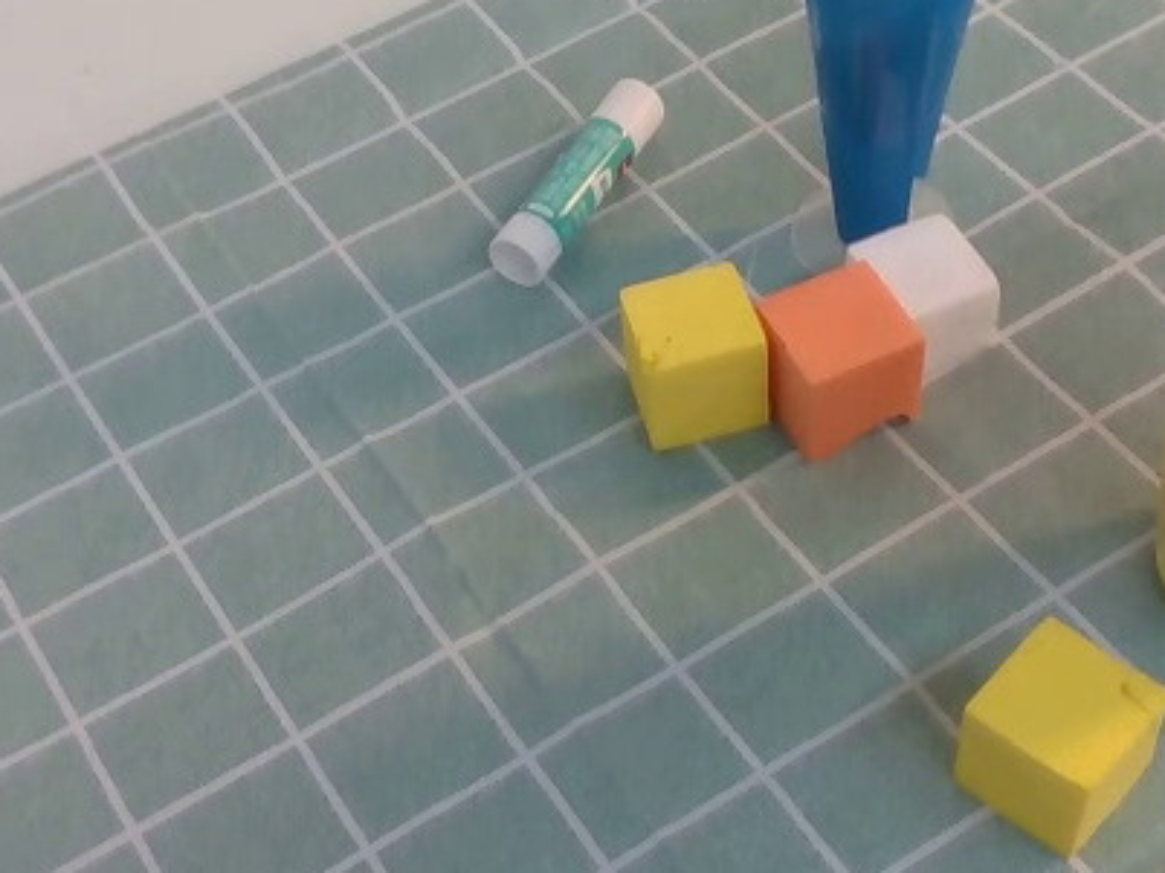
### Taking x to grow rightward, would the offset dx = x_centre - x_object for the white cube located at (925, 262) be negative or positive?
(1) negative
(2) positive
1

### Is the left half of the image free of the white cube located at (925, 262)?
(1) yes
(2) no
1

